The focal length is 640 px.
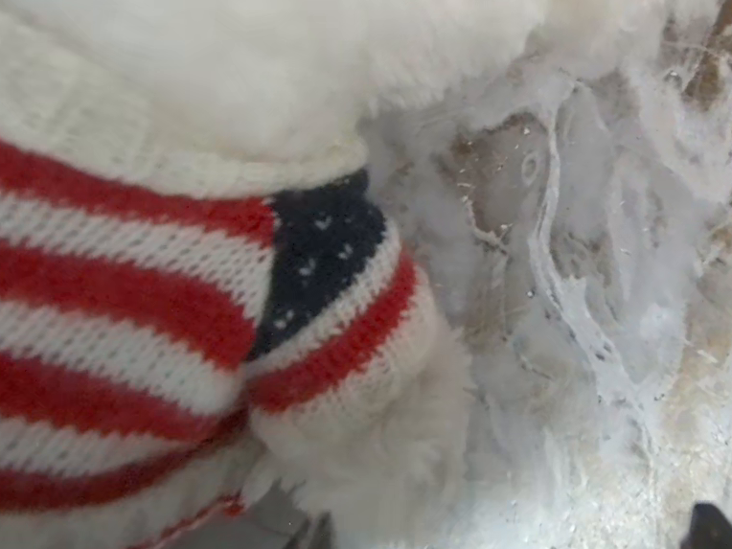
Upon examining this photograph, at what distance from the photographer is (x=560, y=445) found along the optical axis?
0.182 metres

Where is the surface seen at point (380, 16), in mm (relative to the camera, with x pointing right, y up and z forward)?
(3, 43, 113)

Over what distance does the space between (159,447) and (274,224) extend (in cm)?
4.2

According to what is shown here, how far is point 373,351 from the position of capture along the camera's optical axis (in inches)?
5.19

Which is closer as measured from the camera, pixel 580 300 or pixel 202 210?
pixel 202 210

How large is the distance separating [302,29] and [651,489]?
0.487 ft

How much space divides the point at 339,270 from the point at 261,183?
0.022 m

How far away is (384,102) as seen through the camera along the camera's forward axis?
4.99 inches

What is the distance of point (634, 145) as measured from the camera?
18.0cm

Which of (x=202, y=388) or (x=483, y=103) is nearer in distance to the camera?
(x=202, y=388)

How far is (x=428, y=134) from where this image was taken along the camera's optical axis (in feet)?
0.618

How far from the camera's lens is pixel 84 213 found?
110 millimetres

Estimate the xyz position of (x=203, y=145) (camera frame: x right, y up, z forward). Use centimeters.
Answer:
(-2.6, 2.1, 11.5)

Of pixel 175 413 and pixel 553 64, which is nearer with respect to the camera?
pixel 175 413

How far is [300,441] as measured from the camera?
13.7cm

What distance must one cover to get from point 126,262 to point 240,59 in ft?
0.115

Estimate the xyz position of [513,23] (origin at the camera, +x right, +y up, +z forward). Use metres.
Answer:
(0.028, 0.045, 0.117)

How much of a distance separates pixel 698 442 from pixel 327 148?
133mm

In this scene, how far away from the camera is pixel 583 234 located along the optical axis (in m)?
0.182

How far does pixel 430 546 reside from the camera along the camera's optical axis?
0.613 ft

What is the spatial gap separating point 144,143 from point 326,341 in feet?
0.150
